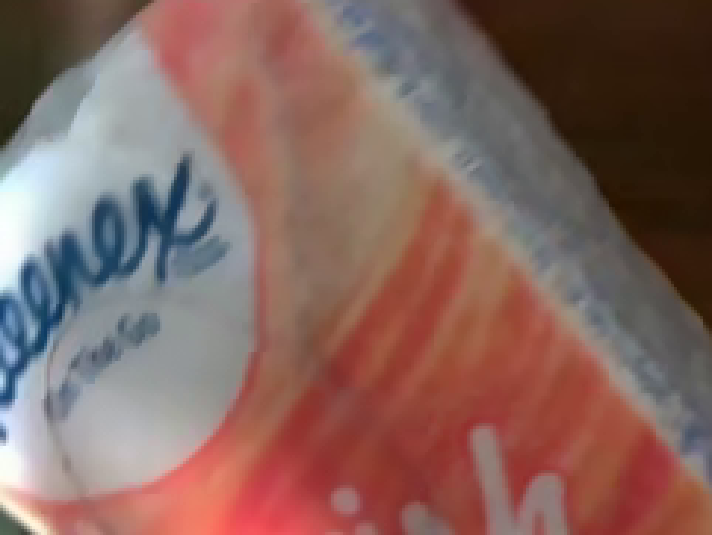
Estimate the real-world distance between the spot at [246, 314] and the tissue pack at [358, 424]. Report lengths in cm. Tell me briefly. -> About 1.1 centimetres, straight-line.
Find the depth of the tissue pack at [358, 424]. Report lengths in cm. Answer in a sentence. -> Its depth is about 6.5 centimetres.
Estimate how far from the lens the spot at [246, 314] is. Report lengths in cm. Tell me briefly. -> Looks like 6.4 centimetres.
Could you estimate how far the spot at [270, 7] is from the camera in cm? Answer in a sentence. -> It's about 6.3 centimetres away.
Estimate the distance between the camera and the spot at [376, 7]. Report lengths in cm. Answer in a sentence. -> I'd say 6.4 centimetres.
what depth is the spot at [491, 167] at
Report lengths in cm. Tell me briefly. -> Around 6.3 centimetres.
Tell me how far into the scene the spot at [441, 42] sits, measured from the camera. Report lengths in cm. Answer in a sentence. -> The camera is 6.8 centimetres from the spot at [441, 42].
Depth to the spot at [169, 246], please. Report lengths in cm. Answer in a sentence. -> The depth is 6.5 centimetres.
